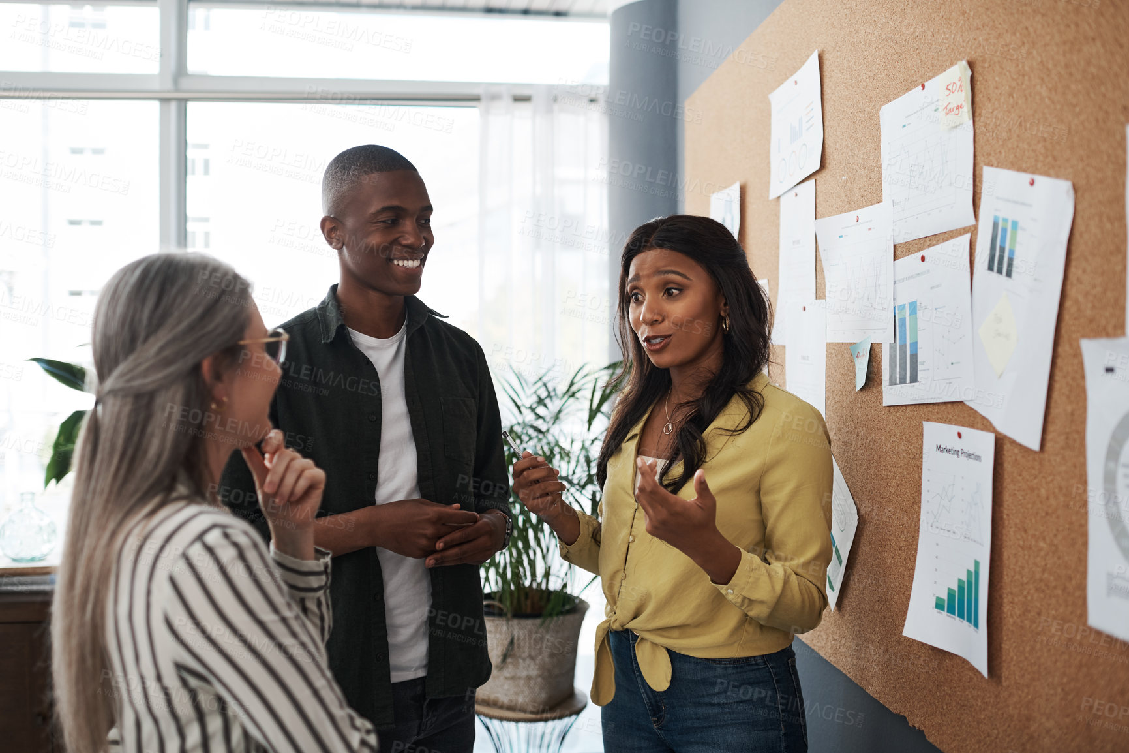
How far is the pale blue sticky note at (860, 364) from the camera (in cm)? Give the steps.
Endpoints: (864, 339), (857, 390)
Physical size ≈ 10.3 cm
Size in the image = √((864 - 857)² + (390 - 339)²) = 51 px
Focal length ≈ 770 px
Depth = focal length × physical size / size in the image = 770 × 10.3 / 51 = 155.5 cm
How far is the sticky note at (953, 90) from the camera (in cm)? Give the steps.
Endpoints: (955, 65), (954, 127)
Physical size ≈ 9.8 cm
Size in the image = √((955 - 954)² + (127 - 65)²) = 62 px
Depth = focal length × physical size / size in the image = 770 × 9.8 / 62 = 121.7 cm
